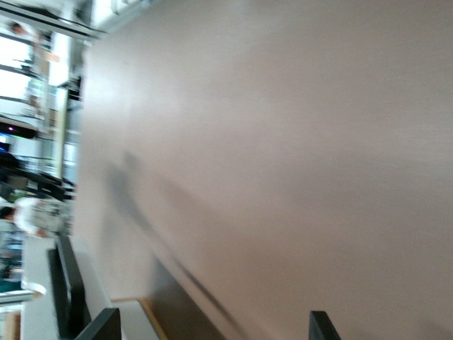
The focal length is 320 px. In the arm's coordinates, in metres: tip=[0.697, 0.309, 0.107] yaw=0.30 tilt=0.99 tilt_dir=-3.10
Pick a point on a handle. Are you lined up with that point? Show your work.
Handle: at (65, 285)
Where the gripper would land, going straight down: (342, 292)
Gap right in the picture ≈ -0.212 m
Gap up in the picture ≈ -0.007 m, after correcting for the viewing angle (in raw pixels, the point is above the landing spot)
Picture right, in the arm's axes = (cos(yaw), sin(yaw)) = (cos(0.30), sin(0.30)) = (0.955, 0.296)
Picture up, in the arm's axes = (-sin(yaw), cos(yaw)) = (-0.296, 0.955)
Move = gap right × picture right + gap up × picture up = -0.212 × (0.955, 0.296) + (-0.007) × (-0.296, 0.955) = (-0.200, -0.069) m
Goal = tip + move = (0.697, 0.309) + (-0.200, -0.069) = (0.497, 0.240) m
Length of the move = √((-0.200)² + (-0.069)²) = 0.212 m
Lined up (within 0.02 m)? 0.212 ≥ 0.02, so no
